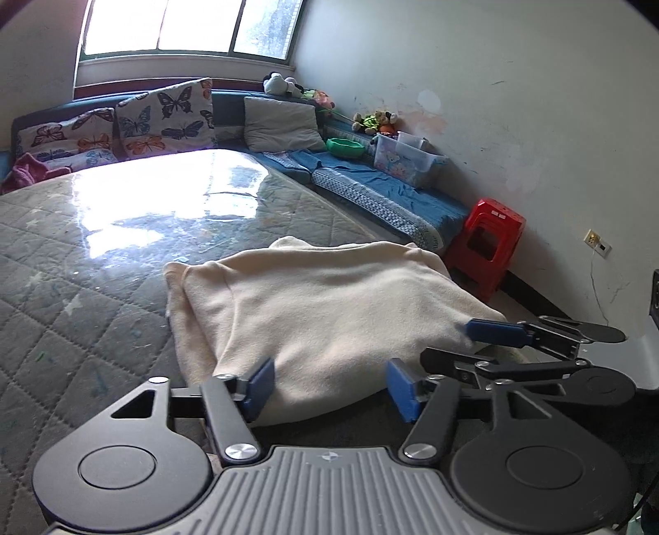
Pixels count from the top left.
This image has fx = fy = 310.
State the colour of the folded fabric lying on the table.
Cream
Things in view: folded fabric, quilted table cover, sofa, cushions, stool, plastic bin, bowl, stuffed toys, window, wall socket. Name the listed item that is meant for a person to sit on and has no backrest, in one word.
Stool
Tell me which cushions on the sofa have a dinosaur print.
None; the printed ones show butterflies.
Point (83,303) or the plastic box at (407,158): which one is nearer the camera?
Point (83,303)
